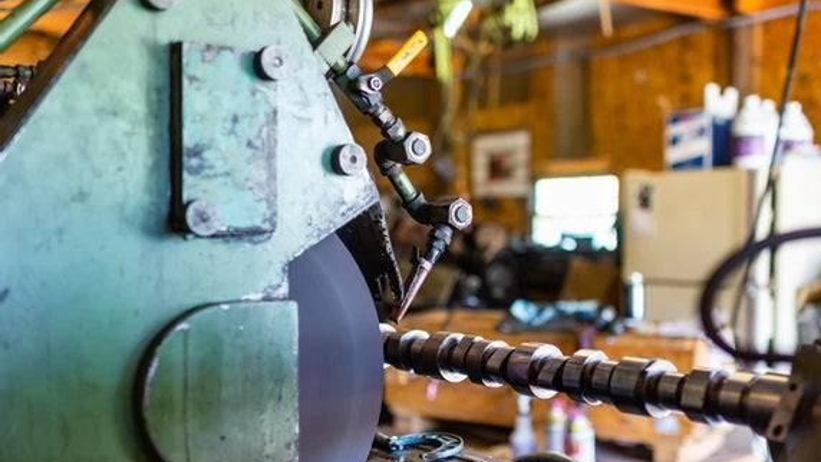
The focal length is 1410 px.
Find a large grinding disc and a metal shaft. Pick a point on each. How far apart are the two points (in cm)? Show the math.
Large grinding disc: at (332, 390), depth ≈ 147.3 cm
Metal shaft: at (589, 376), depth ≈ 147.1 cm
Difference in the image plane ≈ 26.8 cm
Depth difference = 147.3 − 147.1 = 0.2 cm
Straight-line distance = √(difference in the image plane² + depth difference²) = √(26.8² + 0.2²) = 26.8 cm
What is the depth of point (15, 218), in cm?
130.7
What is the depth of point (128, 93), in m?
1.340
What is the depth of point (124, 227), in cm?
134.0
